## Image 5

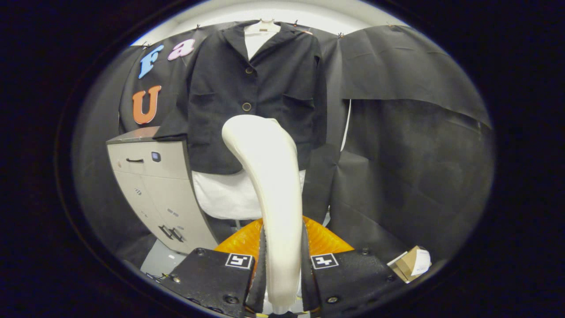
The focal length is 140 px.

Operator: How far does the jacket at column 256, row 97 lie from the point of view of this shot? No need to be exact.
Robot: Looks like 333 millimetres.
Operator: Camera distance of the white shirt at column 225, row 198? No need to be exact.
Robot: 372 millimetres.
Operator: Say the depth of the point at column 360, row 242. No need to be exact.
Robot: Around 738 millimetres.
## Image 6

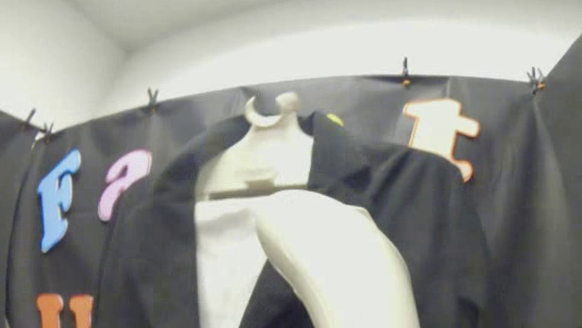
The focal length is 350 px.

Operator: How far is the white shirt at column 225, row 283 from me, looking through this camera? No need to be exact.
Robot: It's roughly 288 millimetres from the lens.
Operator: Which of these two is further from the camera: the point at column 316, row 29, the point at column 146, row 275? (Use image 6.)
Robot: That would be the point at column 316, row 29.
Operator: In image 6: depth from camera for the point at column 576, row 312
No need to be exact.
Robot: 489 millimetres, roughly.
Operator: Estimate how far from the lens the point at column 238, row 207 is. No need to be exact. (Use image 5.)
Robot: Approximately 387 millimetres.
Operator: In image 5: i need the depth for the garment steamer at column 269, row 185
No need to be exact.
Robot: About 113 millimetres from the camera.
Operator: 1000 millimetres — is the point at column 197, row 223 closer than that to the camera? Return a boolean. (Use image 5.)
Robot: True
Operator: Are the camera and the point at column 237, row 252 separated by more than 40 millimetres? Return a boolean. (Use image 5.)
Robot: True
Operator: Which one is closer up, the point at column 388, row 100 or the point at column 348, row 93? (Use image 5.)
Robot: Should be the point at column 388, row 100.
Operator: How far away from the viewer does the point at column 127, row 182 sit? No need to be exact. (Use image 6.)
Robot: It's about 980 millimetres away.
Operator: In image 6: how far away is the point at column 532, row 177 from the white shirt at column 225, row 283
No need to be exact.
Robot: About 831 millimetres apart.
